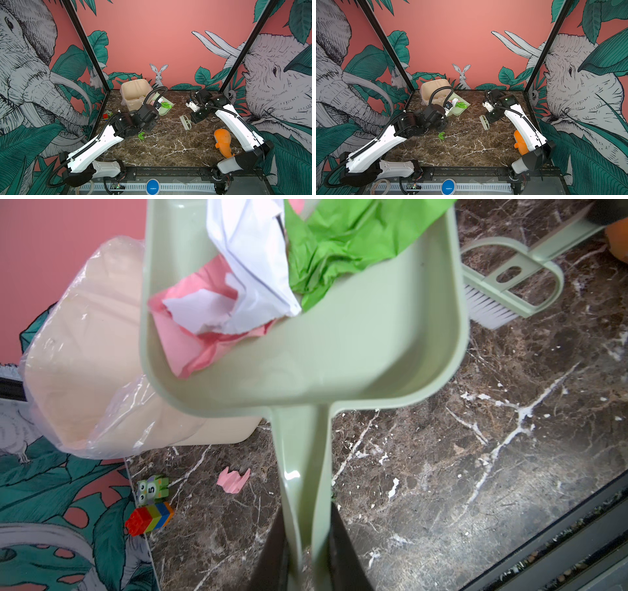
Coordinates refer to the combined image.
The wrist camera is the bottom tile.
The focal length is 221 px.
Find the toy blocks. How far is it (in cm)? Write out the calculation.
Pixel: (150, 516)
Edge pixels: (145, 506), (153, 530)
Size in the image = √((153 − 145)² + (530 − 506)²) = 25 px
True size ≈ 4.7 cm
Distance = focal length × true size / size in the image = 221 × 4.7 / 25 = 41.5 cm
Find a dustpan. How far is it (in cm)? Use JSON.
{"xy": [339, 362], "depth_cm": 9.7}
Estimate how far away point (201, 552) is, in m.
0.425
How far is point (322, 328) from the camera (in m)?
0.099
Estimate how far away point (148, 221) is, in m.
0.092
